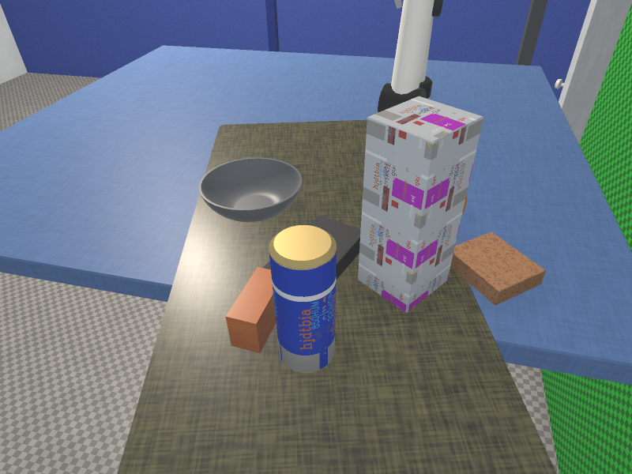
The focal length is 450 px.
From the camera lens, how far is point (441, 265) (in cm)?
47.4

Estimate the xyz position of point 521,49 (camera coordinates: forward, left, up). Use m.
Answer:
(1.721, -0.787, 0.717)

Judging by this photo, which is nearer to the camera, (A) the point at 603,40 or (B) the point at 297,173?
(B) the point at 297,173

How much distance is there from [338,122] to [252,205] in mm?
317

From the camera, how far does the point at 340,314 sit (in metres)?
0.468

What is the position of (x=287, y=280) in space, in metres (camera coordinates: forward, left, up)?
(0.342, 0.022, -0.033)

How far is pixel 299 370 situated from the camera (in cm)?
40.6

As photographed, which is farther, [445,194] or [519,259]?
[519,259]

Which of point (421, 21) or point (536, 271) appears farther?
point (421, 21)

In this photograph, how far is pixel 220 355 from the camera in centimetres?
42.9

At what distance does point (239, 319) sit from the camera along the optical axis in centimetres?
41.0

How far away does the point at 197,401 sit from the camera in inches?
15.37

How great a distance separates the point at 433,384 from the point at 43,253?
1.578ft

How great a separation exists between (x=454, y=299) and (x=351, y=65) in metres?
0.827

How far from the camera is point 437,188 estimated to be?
0.390m

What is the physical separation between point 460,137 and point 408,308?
18.3 cm

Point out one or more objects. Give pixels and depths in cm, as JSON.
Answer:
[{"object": "block", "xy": [253, 313], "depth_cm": 41.5}, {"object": "can", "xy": [304, 296], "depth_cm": 34.8}, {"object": "bowl", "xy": [250, 188], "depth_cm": 65.7}, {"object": "box", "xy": [414, 197], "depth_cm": 39.1}]

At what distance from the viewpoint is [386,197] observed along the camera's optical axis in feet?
1.367
